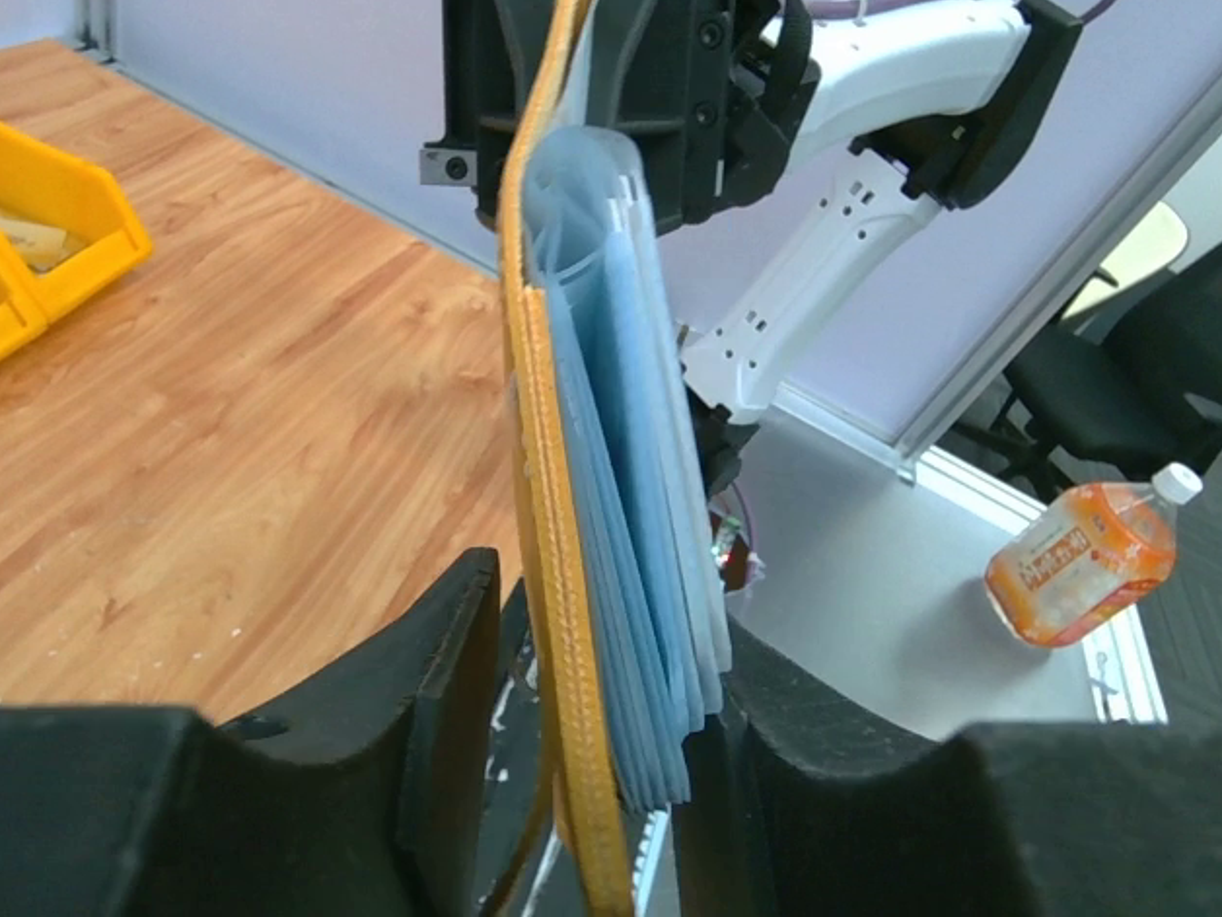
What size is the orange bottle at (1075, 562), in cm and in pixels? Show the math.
True size ≈ 20.4 cm
Edge pixels: (999, 614), (1200, 480)
Size in pixels = √((1200 − 999)² + (614 − 480)²) = 242 px
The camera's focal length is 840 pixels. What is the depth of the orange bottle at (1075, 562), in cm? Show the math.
Distance from the camera = focal length × true size / size in pixels = 840 × 20.4 / 242 = 70.8 cm
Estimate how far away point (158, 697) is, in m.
0.472
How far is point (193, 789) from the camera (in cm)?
3.8
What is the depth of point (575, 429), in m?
0.086
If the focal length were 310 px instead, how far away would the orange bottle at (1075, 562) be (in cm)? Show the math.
Distance from the camera = focal length × true size / size in pixels = 310 × 20.4 / 242 = 26.1 cm
